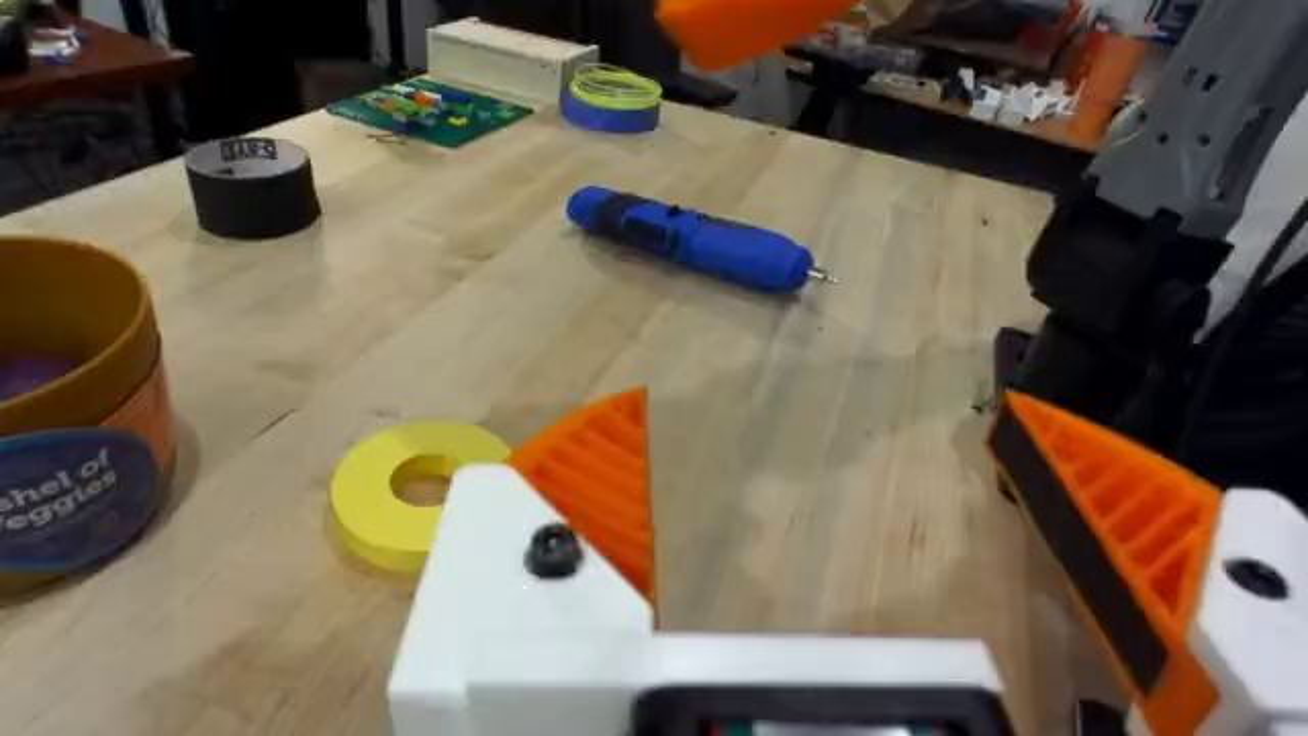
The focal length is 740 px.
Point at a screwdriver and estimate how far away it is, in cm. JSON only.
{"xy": [685, 236], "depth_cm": 58.6}
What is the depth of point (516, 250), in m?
0.600
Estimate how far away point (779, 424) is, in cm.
46.0
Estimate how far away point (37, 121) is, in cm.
284.8
